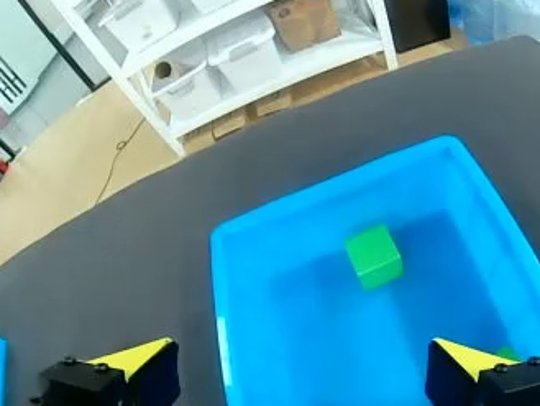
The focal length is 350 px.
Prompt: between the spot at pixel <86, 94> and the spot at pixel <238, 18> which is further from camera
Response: the spot at pixel <86, 94>

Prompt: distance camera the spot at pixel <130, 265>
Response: about 0.4 m

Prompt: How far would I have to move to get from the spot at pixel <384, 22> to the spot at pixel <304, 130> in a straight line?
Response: about 1.2 m

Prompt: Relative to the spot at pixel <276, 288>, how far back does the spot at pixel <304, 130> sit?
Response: about 0.1 m

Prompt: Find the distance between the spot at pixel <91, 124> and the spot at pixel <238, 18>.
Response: about 1.7 m

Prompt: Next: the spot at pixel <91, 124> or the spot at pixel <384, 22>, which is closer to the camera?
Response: the spot at pixel <384, 22>

